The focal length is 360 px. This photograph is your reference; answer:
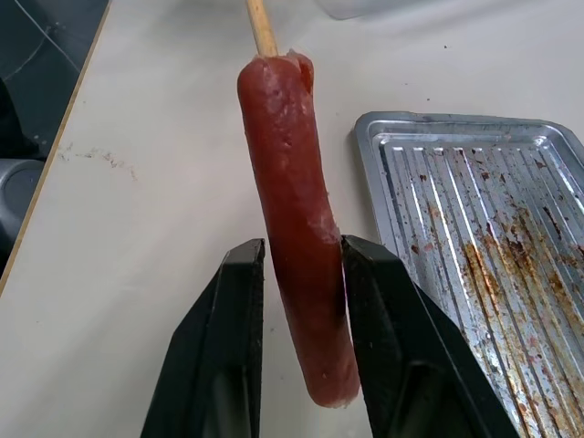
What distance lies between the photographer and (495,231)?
0.18 meters

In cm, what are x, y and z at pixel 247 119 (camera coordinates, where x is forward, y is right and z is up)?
(8.2, -0.9, 2.3)

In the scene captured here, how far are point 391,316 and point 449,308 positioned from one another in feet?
0.38

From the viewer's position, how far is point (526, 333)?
0.16 m

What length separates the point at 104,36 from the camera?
262mm

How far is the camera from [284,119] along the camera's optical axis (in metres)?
0.08

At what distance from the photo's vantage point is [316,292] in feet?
0.29

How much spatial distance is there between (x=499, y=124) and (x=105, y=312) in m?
0.24

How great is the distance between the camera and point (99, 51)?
0.25 m

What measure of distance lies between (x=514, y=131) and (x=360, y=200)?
0.11m

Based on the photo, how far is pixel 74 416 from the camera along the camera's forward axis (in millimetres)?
135

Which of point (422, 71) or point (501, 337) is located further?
point (422, 71)

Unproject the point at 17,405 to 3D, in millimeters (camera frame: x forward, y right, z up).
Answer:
(137, -104, -72)

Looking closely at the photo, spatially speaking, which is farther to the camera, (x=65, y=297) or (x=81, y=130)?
(x=81, y=130)

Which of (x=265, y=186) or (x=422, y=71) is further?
(x=422, y=71)

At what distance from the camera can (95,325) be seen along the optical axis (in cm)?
15.4

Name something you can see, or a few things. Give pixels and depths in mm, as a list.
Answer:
- sausage [294, 220]: 84 mm

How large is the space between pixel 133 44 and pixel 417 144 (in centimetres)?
21.0
